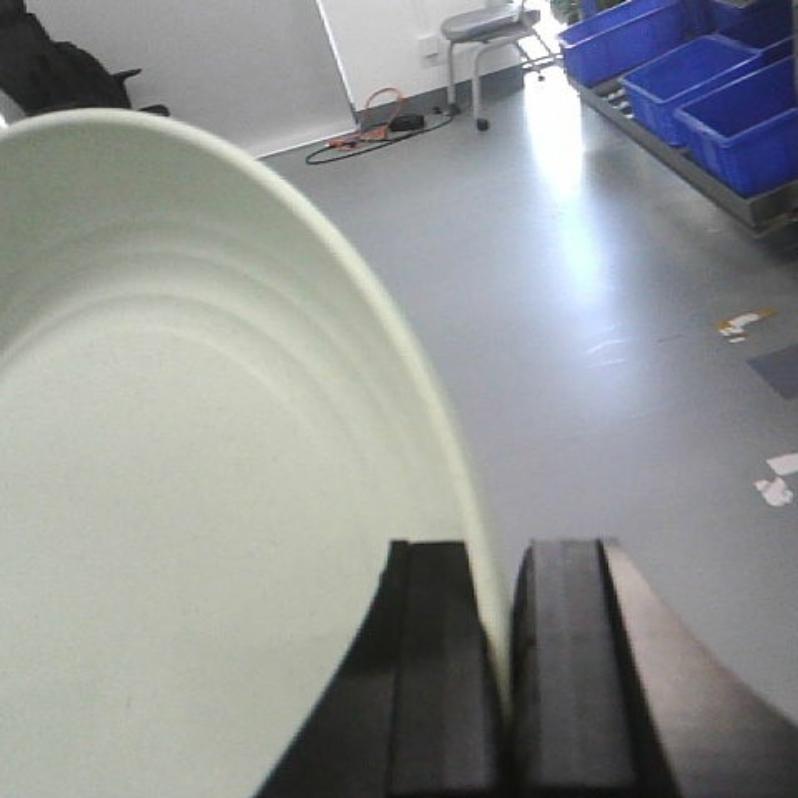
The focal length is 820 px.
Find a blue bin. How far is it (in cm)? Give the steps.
Location: (707, 62)
Edge pixels: (641, 122), (725, 38)
Span in pixels = √((725 - 641)² + (122 - 38)²) = 119 px
Actual span ≈ 38.1 cm
Distance from the camera = focal length × actual span / span in pixels = 820 × 38.1 / 119 = 262.5 cm
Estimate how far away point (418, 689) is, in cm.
8.4
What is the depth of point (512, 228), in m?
2.724
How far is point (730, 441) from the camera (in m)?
1.635
